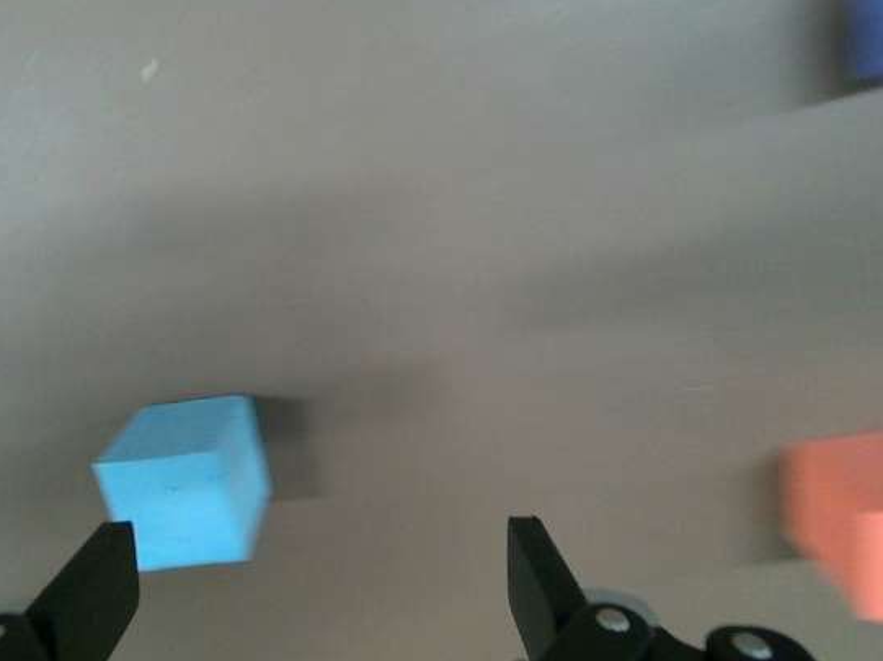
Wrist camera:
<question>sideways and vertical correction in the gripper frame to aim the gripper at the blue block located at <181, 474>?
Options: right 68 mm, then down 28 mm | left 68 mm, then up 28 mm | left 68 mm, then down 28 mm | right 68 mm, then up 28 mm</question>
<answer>left 68 mm, then down 28 mm</answer>
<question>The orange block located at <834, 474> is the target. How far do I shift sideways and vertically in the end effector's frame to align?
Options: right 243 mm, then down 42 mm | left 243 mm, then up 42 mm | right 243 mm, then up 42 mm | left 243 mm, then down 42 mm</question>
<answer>right 243 mm, then down 42 mm</answer>
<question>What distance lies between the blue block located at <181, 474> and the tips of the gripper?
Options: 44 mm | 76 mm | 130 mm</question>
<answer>130 mm</answer>
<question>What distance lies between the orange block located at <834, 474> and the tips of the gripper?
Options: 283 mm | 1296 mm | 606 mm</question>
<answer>283 mm</answer>
